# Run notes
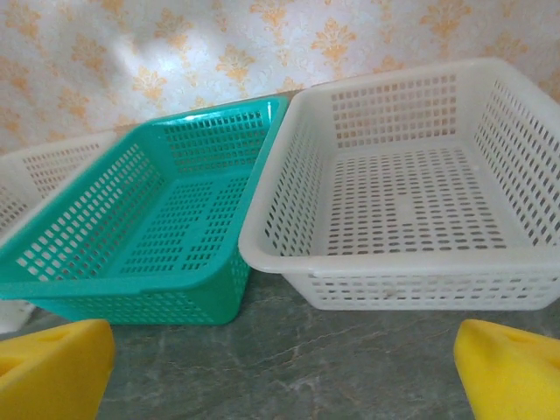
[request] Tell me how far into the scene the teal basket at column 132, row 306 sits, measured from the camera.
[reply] That's 0.310 meters.
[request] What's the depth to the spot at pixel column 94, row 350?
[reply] Roughly 0.085 meters.
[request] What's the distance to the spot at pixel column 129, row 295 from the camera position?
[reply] About 0.246 meters.
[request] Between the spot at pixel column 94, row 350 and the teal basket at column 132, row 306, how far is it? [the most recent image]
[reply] Best guess: 0.248 meters.
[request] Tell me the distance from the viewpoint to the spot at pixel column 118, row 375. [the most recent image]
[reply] I'd say 0.316 meters.
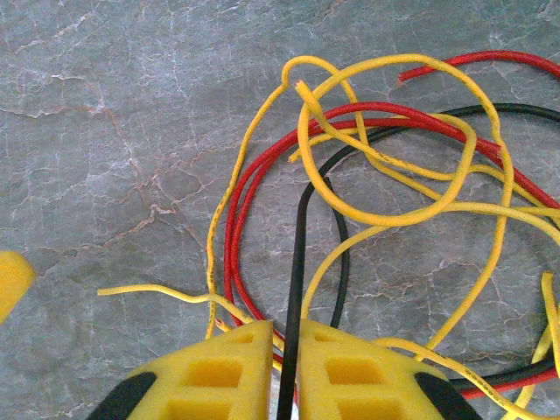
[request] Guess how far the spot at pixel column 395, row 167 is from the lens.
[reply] I'd say 0.141 meters.
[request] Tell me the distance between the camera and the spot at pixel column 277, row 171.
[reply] 0.156 meters or so.
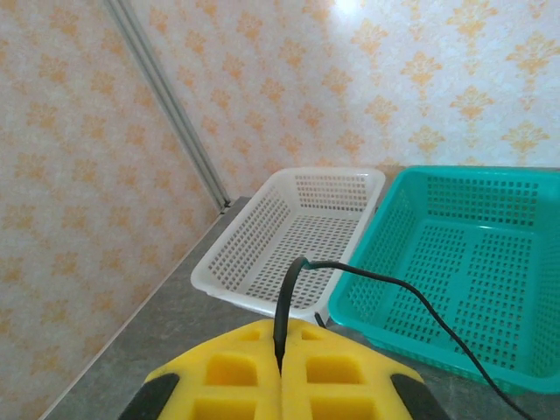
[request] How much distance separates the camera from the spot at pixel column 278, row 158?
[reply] Around 0.804 meters.
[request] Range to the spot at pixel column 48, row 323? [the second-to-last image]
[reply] It's 0.190 meters away.
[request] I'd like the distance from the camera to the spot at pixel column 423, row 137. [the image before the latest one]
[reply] It's about 0.139 meters away.
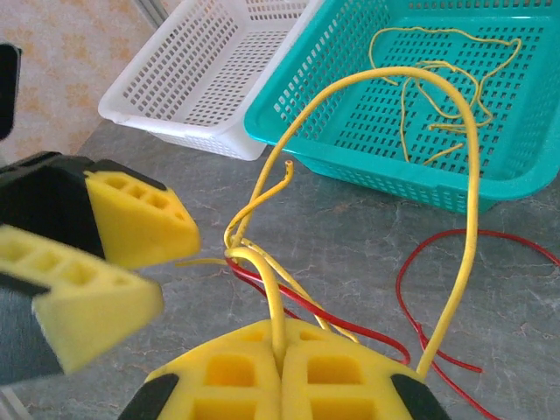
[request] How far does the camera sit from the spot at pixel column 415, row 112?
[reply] Around 0.400 meters.
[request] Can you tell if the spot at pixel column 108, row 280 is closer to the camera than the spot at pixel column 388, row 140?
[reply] Yes.
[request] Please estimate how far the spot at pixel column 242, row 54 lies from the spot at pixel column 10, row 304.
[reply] Roughly 0.569 meters.
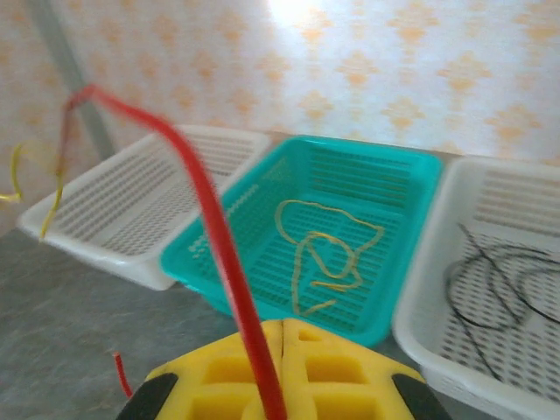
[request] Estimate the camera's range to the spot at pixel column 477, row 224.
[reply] Estimated at 0.513 meters.
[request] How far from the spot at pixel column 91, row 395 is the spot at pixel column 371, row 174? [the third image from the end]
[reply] Just about 0.652 meters.
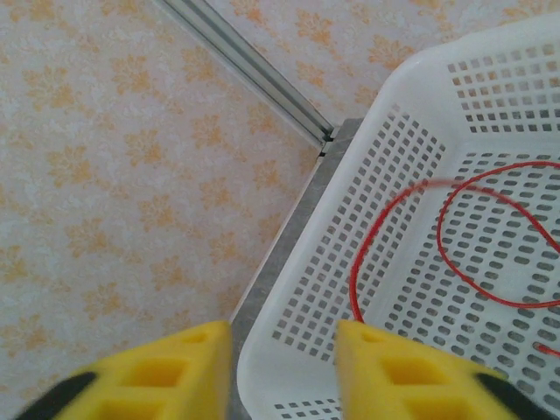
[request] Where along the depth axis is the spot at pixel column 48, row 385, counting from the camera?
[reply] Looks like 0.458 meters.
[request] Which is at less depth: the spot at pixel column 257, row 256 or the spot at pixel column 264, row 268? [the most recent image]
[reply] The spot at pixel column 264, row 268.
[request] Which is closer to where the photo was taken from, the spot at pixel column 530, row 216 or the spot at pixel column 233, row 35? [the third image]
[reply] The spot at pixel column 530, row 216, it seems.
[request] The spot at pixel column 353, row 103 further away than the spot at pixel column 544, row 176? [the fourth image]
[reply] Yes.
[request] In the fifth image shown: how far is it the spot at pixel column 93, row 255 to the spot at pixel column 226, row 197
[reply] About 0.179 meters apart.
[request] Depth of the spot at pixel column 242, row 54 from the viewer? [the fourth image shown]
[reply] Estimated at 0.592 meters.
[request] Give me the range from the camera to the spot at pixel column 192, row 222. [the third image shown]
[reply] The depth is 0.938 meters.
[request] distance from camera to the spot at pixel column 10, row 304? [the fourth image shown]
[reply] Roughly 0.106 meters from the viewpoint.
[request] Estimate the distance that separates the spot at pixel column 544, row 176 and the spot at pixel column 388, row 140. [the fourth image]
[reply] Roughly 0.195 meters.
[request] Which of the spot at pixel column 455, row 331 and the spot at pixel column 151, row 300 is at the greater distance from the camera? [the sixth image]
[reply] My answer is the spot at pixel column 151, row 300.
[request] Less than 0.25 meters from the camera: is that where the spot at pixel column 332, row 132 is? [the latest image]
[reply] No.
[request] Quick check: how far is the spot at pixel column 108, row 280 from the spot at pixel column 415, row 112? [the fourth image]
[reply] About 0.379 meters.
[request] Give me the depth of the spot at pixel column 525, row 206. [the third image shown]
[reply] Depth: 0.551 meters.
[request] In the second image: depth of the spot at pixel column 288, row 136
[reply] The spot at pixel column 288, row 136 sits about 0.141 meters away.
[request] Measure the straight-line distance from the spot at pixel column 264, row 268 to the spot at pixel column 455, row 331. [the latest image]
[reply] Looks like 0.287 meters.
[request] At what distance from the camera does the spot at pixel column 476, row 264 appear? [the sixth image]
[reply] The camera is 0.289 meters from the spot at pixel column 476, row 264.
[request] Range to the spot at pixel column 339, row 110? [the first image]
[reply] Its depth is about 0.492 meters.
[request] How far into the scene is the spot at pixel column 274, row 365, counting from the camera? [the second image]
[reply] Somewhere near 0.149 meters.
